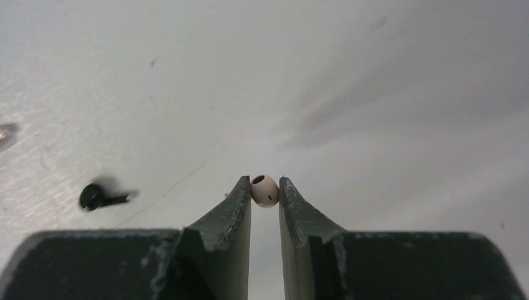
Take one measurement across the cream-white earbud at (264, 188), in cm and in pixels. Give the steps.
True size ≈ 1.7 cm
Edge pixels: (264, 175), (264, 207)
Apparent size = 207 - 175 = 32 px
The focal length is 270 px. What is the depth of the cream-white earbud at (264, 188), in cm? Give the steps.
Distance from the camera = focal length · true size / apparent size = 270 · 1.7 / 32 = 14.3 cm
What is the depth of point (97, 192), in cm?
17.8
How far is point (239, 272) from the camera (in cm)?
6.9
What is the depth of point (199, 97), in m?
0.158
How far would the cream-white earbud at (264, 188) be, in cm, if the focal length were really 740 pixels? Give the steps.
Distance from the camera = focal length · true size / apparent size = 740 · 1.7 / 32 = 39.3 cm
